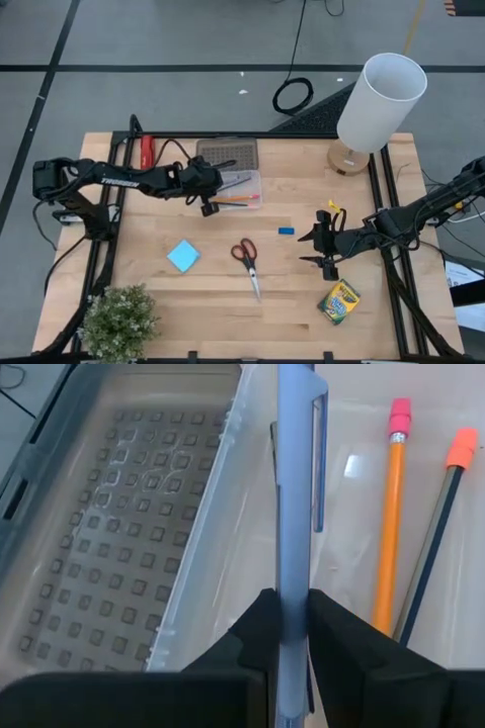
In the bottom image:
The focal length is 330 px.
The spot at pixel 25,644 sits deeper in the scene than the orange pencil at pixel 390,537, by 54 millimetres.
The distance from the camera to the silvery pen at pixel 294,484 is 94 millimetres.
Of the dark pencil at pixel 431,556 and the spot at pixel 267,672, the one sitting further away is the dark pencil at pixel 431,556.
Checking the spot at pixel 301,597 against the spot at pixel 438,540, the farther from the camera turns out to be the spot at pixel 438,540.
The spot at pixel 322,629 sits 82 millimetres from the camera.
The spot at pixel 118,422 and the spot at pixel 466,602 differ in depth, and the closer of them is the spot at pixel 466,602.
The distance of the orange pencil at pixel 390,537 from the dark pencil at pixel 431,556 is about 22 millimetres.
